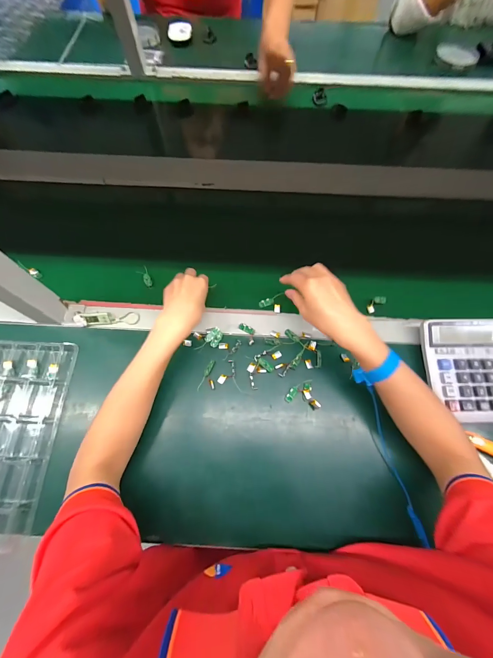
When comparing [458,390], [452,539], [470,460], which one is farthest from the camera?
[458,390]

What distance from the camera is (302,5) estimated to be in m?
1.574

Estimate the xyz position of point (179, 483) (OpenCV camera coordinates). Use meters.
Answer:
(-0.095, 0.219, 0.391)

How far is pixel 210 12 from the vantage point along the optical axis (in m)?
0.891

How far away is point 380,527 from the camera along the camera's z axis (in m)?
0.379

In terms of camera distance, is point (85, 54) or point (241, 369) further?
point (85, 54)

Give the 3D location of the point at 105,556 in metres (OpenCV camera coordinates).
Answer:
(-0.126, 0.203, 0.245)

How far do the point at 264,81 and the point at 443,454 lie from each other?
0.855m

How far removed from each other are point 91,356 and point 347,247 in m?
0.694

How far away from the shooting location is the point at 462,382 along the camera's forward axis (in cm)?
42.0

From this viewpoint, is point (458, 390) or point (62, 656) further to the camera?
point (458, 390)

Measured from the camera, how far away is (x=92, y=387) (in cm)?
44.2

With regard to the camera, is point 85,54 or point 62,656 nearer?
point 62,656

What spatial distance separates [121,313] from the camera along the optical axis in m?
0.486

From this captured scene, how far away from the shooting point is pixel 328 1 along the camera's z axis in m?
1.700

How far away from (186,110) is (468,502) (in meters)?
0.917

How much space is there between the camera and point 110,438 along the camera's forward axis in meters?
0.349

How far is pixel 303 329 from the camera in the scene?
0.476 metres

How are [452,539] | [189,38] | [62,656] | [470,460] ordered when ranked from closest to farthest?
[62,656] → [452,539] → [470,460] → [189,38]

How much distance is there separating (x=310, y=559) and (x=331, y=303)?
11.79 inches

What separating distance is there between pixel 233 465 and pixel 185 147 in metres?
1.187

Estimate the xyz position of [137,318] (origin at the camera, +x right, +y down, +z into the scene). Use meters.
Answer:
(-0.191, -0.019, 0.483)

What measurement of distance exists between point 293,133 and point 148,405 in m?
0.815
